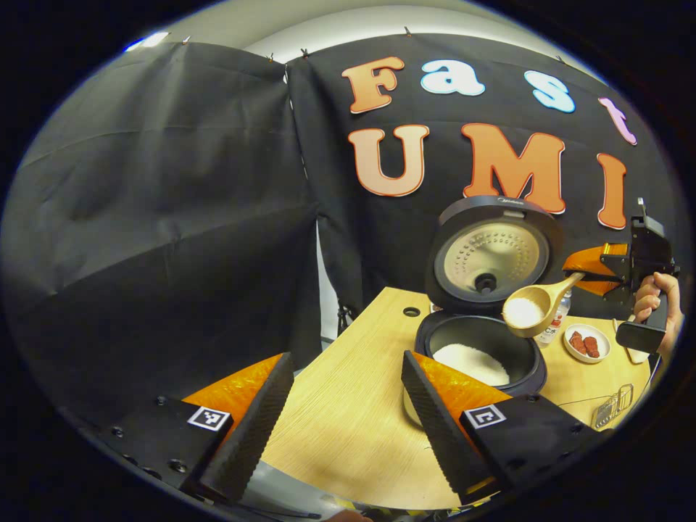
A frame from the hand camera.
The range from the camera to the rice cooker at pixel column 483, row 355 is 39 cm.
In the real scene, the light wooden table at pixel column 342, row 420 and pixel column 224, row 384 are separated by 36 cm, point to point.
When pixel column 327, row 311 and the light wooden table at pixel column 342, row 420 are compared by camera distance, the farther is pixel column 327, row 311.
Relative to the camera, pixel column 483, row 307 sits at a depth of 39 cm.
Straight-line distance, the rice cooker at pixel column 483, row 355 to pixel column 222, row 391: 49 cm.
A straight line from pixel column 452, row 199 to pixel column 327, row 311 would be 96 cm long.
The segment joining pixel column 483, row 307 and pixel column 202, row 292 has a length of 73 cm.
